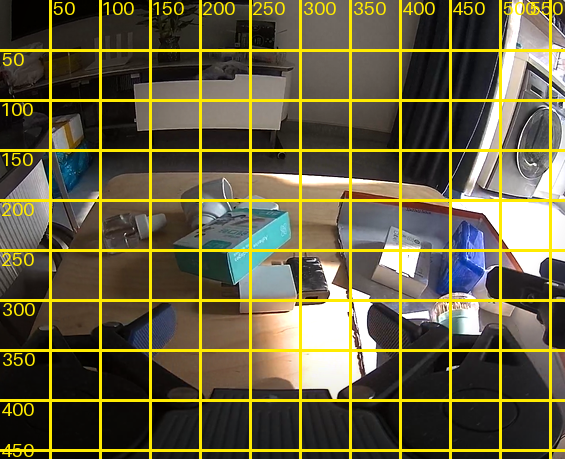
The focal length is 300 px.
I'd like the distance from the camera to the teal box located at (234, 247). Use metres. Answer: 0.209
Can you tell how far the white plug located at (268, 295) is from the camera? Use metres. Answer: 0.221
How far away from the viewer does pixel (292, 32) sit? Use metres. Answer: 1.107
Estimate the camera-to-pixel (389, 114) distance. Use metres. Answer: 1.403
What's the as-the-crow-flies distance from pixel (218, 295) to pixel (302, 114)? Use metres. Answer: 1.302
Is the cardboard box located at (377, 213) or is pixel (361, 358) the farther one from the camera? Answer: cardboard box located at (377, 213)
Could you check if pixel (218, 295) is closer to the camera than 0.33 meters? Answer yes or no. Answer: yes
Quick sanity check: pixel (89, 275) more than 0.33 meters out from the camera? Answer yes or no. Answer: no
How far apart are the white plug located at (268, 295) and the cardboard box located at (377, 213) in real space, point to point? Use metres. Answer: 0.164
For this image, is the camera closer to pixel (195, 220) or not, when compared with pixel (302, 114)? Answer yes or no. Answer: yes
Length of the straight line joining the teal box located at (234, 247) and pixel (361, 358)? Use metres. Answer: 0.127
